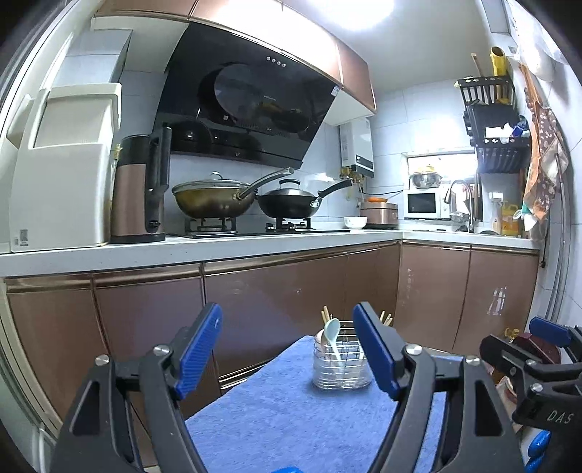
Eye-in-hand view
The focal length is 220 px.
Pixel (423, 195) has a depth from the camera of 154.4 cm.
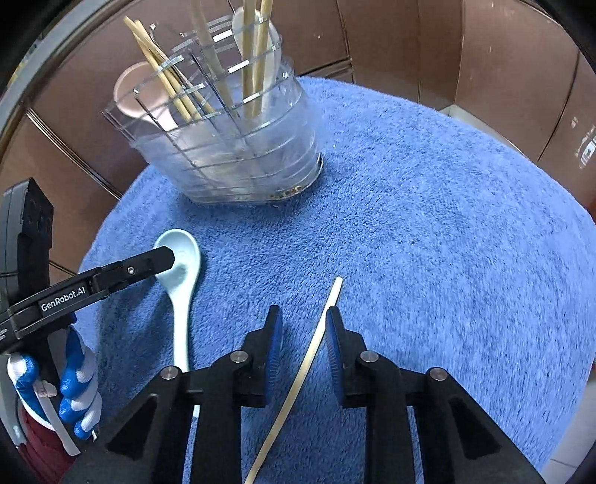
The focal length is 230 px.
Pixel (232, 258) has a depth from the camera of 18.7 cm.
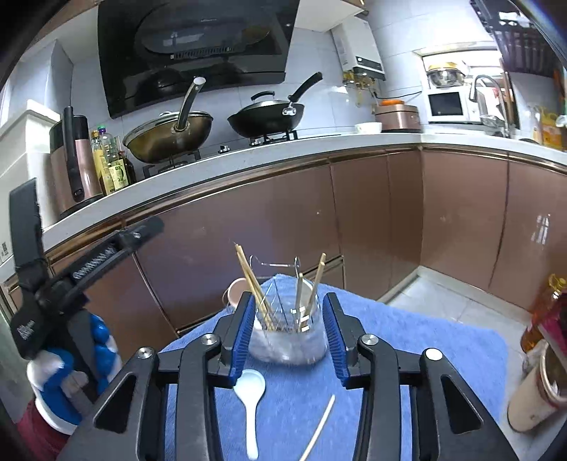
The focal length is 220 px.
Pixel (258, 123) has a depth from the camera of 72.1 cm.
